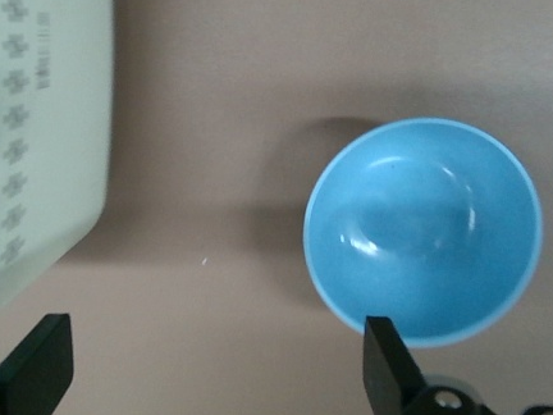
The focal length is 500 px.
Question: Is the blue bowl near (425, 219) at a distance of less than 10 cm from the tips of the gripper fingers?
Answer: No.

